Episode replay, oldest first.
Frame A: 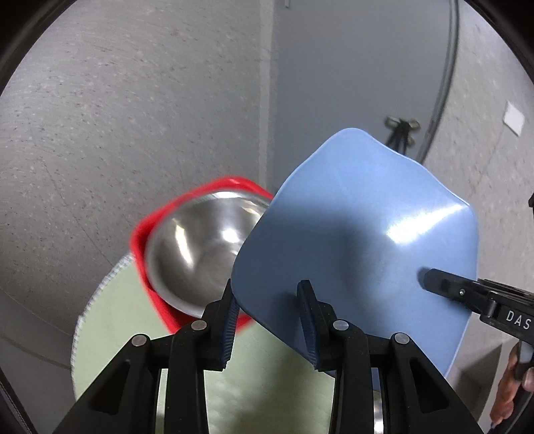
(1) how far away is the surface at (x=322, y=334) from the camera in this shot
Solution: 2.8 in.
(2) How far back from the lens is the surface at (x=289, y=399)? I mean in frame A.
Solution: 7.4 in.
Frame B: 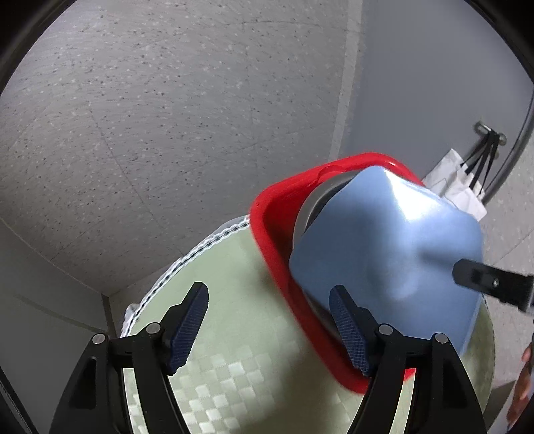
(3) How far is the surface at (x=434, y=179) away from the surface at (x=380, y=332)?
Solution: 33.0 in.
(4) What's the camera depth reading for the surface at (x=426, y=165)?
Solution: 23.7 in.
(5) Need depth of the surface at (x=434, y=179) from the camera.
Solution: 23.6 in.
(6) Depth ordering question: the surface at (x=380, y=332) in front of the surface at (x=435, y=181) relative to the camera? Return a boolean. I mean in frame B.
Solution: True
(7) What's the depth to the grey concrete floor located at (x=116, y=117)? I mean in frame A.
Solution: 15.5 in.
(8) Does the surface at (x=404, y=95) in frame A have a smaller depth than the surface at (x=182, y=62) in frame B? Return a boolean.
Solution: False
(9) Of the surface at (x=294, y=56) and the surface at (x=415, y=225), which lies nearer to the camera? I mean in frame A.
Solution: The surface at (x=415, y=225).
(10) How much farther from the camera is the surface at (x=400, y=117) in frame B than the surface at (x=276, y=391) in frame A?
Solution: 16.1 in.
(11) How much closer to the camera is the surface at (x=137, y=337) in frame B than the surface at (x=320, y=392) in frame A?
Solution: 5.1 in.
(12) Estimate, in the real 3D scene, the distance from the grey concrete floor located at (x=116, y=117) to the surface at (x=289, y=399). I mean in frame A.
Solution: 28.1 in.
